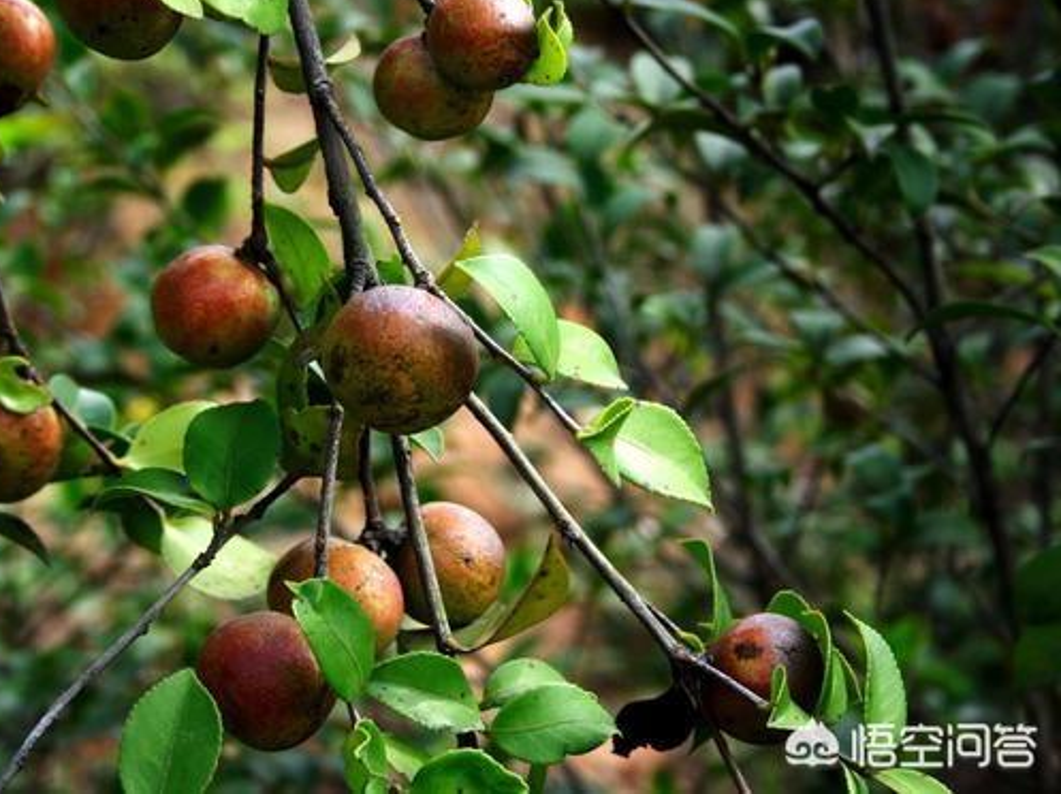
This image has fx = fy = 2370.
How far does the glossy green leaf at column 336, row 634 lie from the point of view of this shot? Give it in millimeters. around 528mm
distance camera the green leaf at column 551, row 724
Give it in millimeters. around 542mm
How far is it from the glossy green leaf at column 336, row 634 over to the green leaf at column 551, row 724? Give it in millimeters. around 55mm
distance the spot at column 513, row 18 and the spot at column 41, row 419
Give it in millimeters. around 178mm
